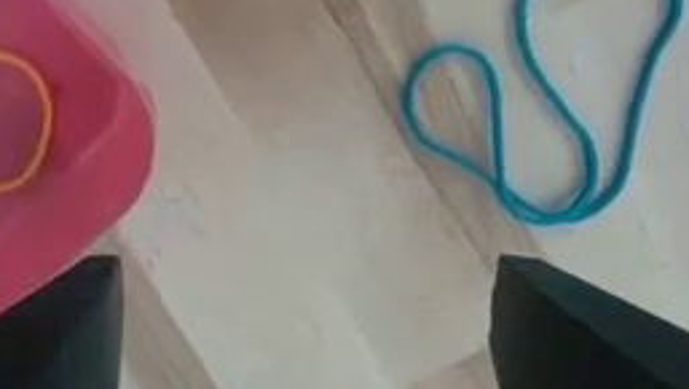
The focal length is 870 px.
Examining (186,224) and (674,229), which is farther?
(674,229)

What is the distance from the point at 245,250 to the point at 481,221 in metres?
0.067

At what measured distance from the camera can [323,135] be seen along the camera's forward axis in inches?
9.49

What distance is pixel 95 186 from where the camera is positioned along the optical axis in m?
0.233

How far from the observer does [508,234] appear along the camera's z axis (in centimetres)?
25.7

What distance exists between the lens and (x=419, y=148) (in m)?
0.246

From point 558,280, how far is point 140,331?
169 mm

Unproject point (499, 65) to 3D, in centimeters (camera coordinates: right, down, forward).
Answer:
(4.2, -3.5, 24.4)

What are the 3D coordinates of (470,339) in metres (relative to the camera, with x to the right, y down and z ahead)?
(0.036, 0.042, 0.264)

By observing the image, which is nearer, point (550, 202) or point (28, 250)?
point (28, 250)

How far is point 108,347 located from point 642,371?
53 mm

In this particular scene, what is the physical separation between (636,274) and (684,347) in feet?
0.619

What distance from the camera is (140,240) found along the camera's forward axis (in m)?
0.240

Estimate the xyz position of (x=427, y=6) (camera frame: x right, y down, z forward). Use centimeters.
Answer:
(2.2, -5.1, 23.6)

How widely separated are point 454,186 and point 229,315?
74mm

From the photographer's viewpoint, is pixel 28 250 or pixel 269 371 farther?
pixel 269 371

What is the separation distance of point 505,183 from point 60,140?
12.4 centimetres

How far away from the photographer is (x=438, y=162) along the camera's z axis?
0.248 meters

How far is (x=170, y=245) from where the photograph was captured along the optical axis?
0.242 meters

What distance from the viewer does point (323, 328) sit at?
0.256m

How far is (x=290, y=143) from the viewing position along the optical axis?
0.787ft
